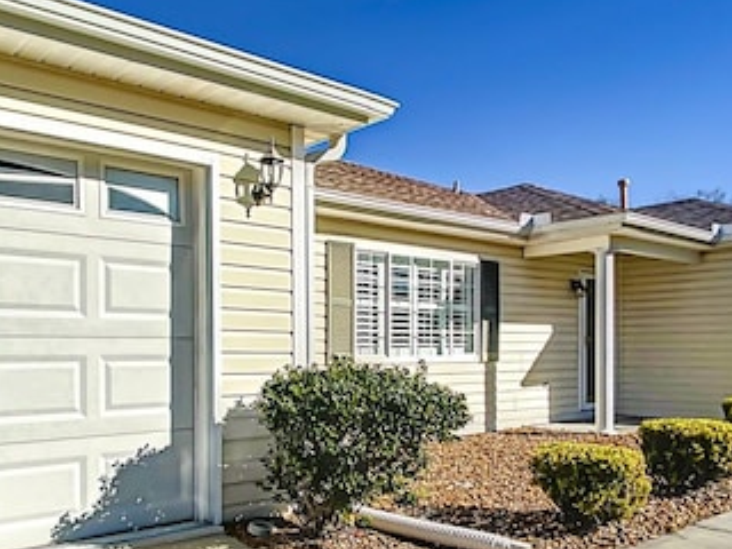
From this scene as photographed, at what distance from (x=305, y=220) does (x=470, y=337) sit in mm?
5353

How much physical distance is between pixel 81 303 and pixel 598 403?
821cm

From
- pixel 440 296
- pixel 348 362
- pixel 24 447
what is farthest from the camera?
pixel 440 296

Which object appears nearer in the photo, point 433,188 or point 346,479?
point 346,479

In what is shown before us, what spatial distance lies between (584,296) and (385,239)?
15.6ft

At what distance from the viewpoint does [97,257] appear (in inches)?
171

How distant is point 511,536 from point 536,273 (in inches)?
278

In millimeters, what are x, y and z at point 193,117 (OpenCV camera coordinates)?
(-1230, -1083, 4808)

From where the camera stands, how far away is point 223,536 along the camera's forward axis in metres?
4.44

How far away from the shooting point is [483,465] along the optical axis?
7421mm

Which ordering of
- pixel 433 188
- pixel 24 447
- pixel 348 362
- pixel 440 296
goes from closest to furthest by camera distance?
pixel 24 447 < pixel 348 362 < pixel 440 296 < pixel 433 188

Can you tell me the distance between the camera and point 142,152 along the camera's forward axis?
14.8ft

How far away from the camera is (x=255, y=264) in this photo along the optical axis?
496 cm

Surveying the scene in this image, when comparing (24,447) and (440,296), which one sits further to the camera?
(440,296)

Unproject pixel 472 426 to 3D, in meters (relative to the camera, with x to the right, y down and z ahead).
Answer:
(1.55, 2.28, 9.99)

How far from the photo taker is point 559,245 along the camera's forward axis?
1057cm

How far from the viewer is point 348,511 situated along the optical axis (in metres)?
4.37

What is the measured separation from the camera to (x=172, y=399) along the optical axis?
4576 mm

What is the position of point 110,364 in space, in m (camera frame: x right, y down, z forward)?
(-1.71, 0.60, 4.33)

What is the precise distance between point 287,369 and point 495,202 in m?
10.7

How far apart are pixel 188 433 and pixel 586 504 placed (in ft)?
9.36

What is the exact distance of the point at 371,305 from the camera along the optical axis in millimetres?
8835
